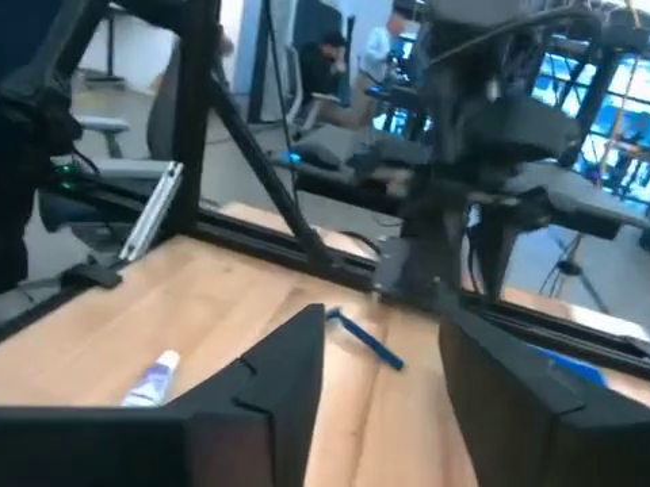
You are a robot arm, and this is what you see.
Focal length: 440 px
Operator: Please identify which of pixel x=299, y=451 and pixel x=370, y=213 is nearest the camera.
(a) pixel x=370, y=213 (b) pixel x=299, y=451
Robot: (b)
Operator: depth of pixel x=425, y=269
(a) 1000 millimeters (b) 608 millimeters (c) 369 millimeters (d) 1646 millimeters
Robot: (b)
Operator: Estimate how far from the lens pixel x=358, y=418 is.
(a) 409 millimeters (b) 237 millimeters (c) 706 millimeters
Robot: (a)
